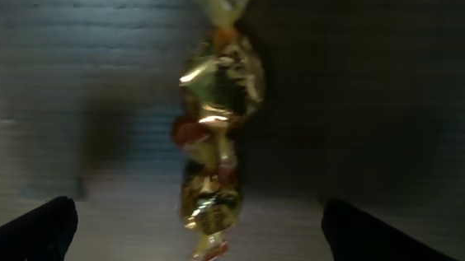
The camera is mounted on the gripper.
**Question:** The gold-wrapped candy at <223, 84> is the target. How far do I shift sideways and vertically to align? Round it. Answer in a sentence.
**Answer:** The alignment correction needed for the gold-wrapped candy at <223, 84> in the gripper frame is 0 in right and 2 in up.

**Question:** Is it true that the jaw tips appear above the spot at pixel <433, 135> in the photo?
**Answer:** No.

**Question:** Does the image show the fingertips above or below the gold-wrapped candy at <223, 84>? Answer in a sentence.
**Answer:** The fingertips appear below the gold-wrapped candy at <223, 84> in the image.

